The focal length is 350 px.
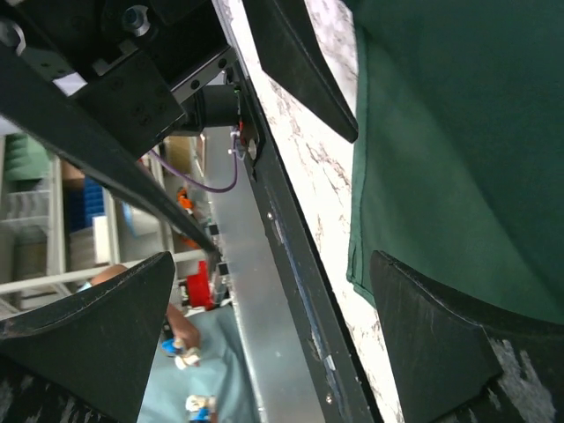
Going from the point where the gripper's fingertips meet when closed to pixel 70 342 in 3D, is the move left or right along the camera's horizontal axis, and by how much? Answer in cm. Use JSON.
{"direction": "left", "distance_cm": 4.3}

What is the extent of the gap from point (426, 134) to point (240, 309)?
2.336 ft

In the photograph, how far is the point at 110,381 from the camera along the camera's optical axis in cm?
9.5

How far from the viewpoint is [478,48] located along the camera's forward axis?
0.517 feet

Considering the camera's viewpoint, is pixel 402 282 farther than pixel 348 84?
No

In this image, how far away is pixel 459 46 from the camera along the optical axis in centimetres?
16.6

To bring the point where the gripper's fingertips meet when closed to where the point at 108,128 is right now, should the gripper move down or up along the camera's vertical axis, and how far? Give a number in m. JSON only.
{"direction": "up", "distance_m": 0.062}

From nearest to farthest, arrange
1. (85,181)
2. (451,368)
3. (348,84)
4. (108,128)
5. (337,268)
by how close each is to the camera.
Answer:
(451,368)
(108,128)
(348,84)
(337,268)
(85,181)

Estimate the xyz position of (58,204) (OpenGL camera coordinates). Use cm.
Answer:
(-138.4, 5.7, -209.9)

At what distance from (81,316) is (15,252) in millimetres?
2513

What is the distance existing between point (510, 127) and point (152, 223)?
2321 millimetres

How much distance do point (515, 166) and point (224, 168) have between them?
2.096 feet

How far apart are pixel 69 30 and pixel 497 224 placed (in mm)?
210

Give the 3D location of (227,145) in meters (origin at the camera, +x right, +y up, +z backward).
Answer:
(-0.111, 0.132, -0.680)

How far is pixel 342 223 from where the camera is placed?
30.9 centimetres

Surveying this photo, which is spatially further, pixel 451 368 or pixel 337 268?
pixel 337 268

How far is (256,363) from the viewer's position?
29.22 inches

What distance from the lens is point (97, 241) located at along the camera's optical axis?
2.097 meters

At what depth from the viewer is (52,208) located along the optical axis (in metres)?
2.070

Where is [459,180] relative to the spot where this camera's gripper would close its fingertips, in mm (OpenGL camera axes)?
(97, 37, -30)

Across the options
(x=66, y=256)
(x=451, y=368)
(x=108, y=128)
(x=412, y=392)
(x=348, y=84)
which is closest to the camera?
(x=451, y=368)

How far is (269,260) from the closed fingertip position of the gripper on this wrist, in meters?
0.388

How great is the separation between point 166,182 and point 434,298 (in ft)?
8.275

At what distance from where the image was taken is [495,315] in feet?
0.254

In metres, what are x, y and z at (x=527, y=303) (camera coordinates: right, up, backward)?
(0.110, -0.041, -0.154)

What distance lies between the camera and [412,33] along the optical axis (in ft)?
0.628

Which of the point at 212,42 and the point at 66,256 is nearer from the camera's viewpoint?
the point at 212,42
